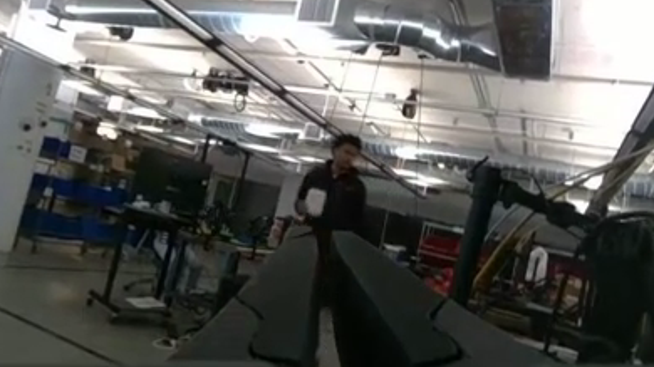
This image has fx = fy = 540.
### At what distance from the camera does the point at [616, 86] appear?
4.38 m.

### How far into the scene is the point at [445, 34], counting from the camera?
3.73 m.

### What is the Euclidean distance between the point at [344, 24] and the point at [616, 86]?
2.22 m.

